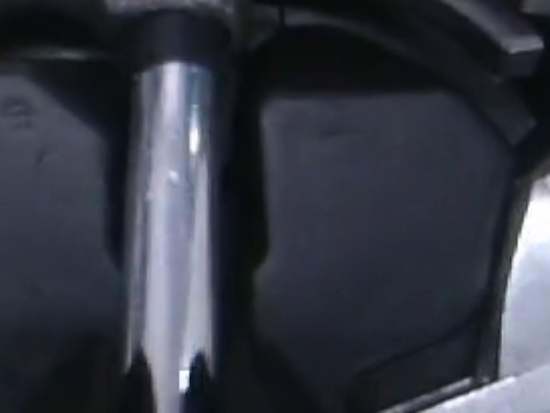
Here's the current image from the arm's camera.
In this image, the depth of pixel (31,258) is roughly 4.9 inches.
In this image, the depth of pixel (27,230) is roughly 4.8 inches.
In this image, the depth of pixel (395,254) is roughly 4.7 inches.
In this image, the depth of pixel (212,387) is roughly 4.1 inches.
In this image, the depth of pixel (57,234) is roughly 4.8 inches.
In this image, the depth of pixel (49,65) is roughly 4.8 inches.
